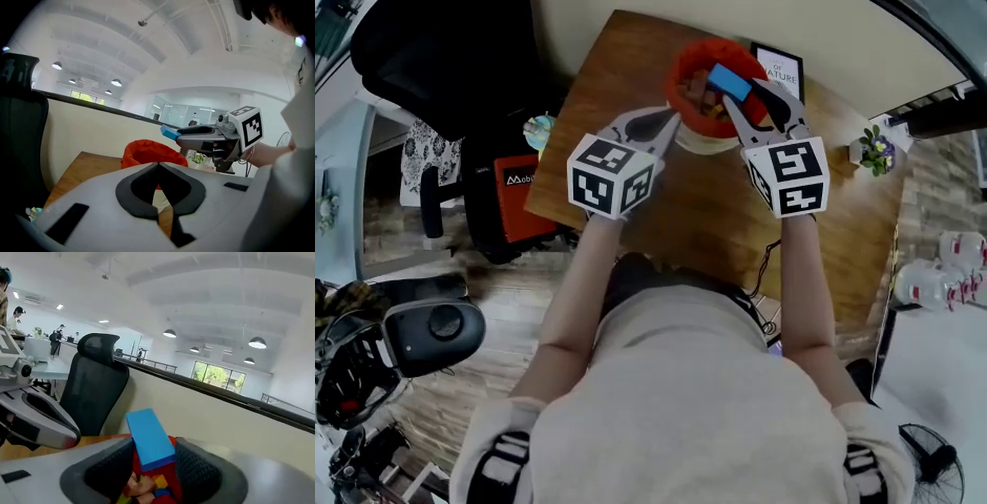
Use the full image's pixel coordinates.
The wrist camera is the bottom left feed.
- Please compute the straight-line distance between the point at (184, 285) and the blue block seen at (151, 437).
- 4.48 meters
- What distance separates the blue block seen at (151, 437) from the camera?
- 0.11 meters
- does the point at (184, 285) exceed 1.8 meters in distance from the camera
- Yes
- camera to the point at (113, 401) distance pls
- 0.59 meters
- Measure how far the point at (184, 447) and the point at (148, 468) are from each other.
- 0.04 meters
